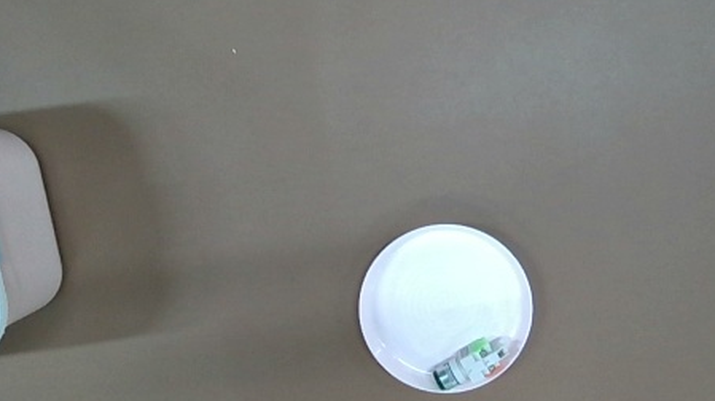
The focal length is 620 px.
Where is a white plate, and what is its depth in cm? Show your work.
Position in the image: (446, 287)
Edges: (364, 333), (525, 278)
Apparent size = √((525 - 364)² + (333 - 278)²) = 170 px
True size ≈ 18.2 cm
Depth = focal length × true size / apparent size = 620 × 18.2 / 170 = 66.4 cm
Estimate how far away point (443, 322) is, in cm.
66.8
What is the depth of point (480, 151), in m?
0.652
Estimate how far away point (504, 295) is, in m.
0.663
